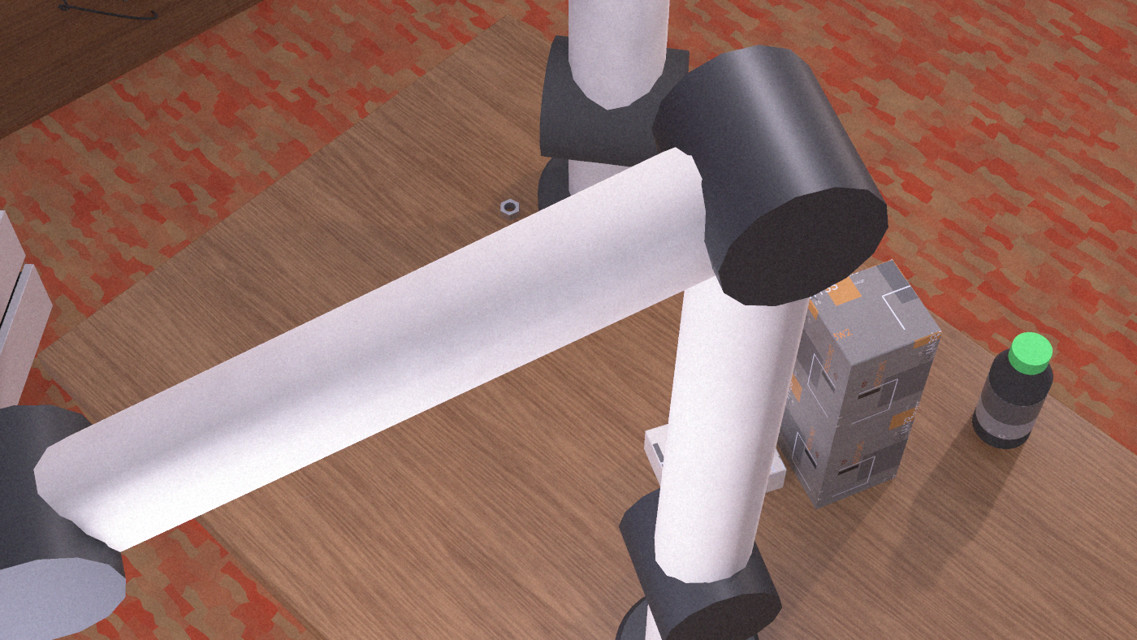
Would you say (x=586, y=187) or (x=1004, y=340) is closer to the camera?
(x=586, y=187)

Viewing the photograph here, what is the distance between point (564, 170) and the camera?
56.08 inches

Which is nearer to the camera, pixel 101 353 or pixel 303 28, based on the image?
pixel 101 353

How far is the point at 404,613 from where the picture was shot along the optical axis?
1224 millimetres

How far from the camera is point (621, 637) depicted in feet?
3.85

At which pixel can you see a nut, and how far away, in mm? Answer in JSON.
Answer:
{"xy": [509, 214], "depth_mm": 1431}

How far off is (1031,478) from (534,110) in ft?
1.82

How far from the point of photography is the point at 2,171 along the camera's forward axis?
242.7 centimetres

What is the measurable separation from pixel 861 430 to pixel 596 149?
30.8cm

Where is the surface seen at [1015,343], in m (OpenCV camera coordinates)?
(0.336, 0.018, 1.229)

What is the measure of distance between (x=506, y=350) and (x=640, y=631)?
49.1 cm

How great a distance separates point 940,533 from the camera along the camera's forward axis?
1.26 meters

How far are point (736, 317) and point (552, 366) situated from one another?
577 mm

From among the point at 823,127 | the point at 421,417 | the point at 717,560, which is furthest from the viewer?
the point at 421,417

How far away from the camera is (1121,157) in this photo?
2430 mm

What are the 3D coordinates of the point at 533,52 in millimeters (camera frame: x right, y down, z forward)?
(-33, -254, 1554)

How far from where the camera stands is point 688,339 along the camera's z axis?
82.7 centimetres

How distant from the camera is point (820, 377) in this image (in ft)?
3.82
